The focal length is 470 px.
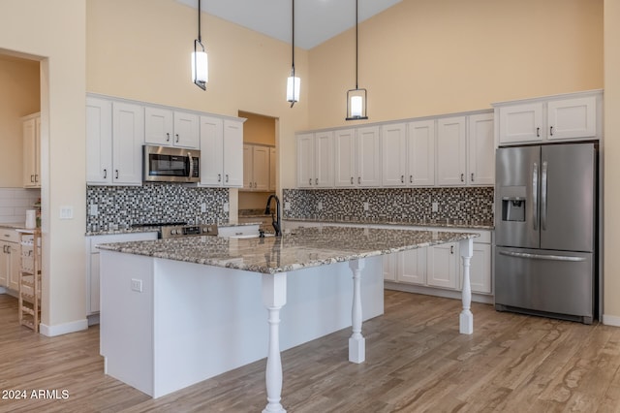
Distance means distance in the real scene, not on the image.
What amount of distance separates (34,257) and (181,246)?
220 centimetres

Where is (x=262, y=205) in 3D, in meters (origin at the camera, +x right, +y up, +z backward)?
(-0.89, 0.03, -8.79)

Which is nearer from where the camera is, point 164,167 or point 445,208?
point 164,167

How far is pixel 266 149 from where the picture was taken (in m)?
8.72

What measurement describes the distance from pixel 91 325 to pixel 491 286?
13.8 ft

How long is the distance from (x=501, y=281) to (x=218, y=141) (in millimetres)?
3705

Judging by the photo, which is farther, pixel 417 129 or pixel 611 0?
pixel 417 129

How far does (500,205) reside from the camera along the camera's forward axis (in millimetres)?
5062

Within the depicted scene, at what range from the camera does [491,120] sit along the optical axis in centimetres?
550

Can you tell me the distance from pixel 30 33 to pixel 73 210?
5.14ft

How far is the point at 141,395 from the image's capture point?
2.88 metres

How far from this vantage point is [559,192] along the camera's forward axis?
4.66m

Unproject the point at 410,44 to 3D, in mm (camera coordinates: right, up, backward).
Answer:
(1395, 2257, -6551)

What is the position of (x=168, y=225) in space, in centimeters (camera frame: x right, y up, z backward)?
(-164, -22, -546)

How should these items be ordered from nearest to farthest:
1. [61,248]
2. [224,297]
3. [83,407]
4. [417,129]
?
[83,407], [224,297], [61,248], [417,129]

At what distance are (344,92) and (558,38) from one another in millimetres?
2968

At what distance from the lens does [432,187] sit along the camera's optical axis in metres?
6.11

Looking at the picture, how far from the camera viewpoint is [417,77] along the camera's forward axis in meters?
6.52

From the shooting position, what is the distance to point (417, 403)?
2787 millimetres

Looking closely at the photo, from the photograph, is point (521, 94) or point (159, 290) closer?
point (159, 290)

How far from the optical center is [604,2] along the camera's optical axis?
4.55 m

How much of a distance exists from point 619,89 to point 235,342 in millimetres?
4169

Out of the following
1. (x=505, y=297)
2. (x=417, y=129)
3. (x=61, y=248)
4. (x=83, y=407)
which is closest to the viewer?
(x=83, y=407)
